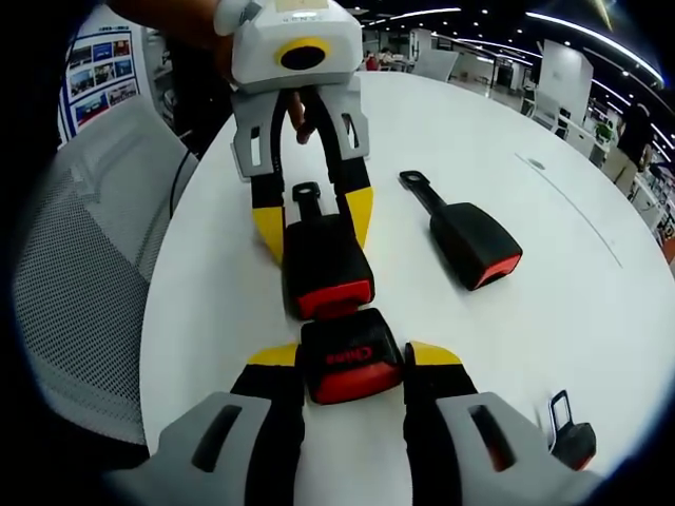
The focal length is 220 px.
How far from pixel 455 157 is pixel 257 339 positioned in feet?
1.108

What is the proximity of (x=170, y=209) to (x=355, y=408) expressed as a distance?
348mm

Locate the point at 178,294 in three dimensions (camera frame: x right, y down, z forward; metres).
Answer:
(-0.147, 0.041, 0.155)

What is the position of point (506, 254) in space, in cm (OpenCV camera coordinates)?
(11.7, 0.4, 13.1)

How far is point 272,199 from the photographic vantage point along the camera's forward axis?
5.83 inches

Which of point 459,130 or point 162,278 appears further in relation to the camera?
point 459,130

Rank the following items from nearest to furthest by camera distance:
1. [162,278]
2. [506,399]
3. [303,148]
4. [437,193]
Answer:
[506,399] < [162,278] < [437,193] < [303,148]

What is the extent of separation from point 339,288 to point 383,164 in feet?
0.660

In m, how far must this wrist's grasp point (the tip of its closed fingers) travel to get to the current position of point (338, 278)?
0.045

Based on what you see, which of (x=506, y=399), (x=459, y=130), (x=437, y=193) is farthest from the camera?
(x=459, y=130)

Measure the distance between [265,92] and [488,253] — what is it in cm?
19.1

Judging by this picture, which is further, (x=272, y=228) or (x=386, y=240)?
(x=386, y=240)

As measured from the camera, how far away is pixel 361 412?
101 mm

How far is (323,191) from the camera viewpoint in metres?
0.235

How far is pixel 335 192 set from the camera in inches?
6.69

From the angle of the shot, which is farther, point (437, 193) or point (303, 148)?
point (303, 148)

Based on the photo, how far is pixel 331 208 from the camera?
215 mm

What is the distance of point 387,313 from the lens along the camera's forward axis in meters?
0.142

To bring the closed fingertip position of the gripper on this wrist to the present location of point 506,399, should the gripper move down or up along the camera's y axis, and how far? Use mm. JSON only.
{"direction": "down", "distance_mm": 36}

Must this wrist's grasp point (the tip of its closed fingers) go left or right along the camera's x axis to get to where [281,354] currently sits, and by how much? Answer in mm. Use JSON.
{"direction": "left", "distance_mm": 33}

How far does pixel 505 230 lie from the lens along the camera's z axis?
0.147 m

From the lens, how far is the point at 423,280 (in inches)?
6.17

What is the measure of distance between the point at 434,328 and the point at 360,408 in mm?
69

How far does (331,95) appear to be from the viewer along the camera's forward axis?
13.1cm

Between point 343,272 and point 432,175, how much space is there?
19.4 cm

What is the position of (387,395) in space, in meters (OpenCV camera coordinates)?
(0.025, 0.085, 0.107)

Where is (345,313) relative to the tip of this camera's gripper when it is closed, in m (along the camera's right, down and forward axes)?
(-0.004, -0.024, 0.001)
